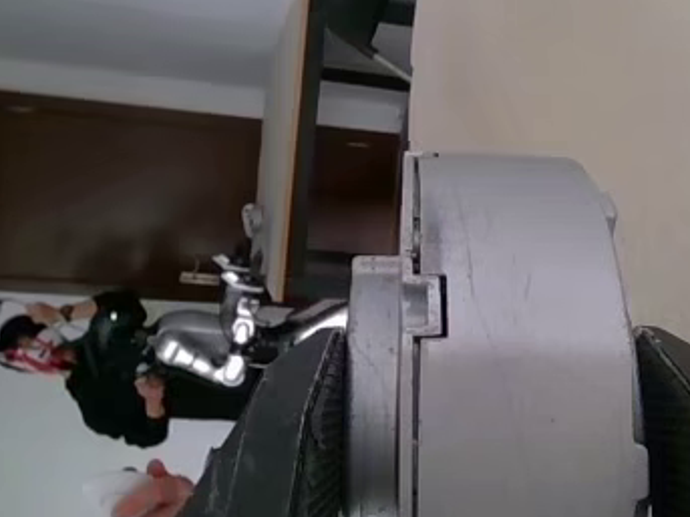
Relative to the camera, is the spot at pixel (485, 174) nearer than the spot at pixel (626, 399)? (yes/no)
no
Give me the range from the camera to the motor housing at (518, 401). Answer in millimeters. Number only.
84
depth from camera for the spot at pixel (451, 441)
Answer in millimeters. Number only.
83
